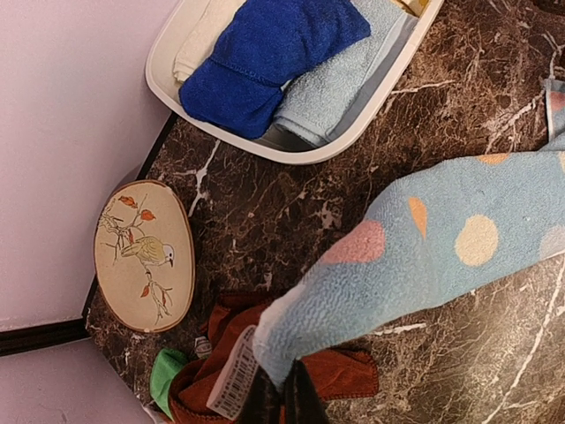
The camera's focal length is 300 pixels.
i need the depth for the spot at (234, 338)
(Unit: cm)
I'd estimate 28.0 centimeters.

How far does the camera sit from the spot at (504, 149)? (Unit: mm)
It's 227 millimeters away.

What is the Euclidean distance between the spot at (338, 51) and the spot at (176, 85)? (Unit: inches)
Best guess: 7.5 inches.

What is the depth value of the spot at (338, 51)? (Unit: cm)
Looks like 22.6 centimeters.

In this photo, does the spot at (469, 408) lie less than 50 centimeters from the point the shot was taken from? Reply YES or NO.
YES.

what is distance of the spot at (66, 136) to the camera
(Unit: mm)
Roughly 300 millimeters.

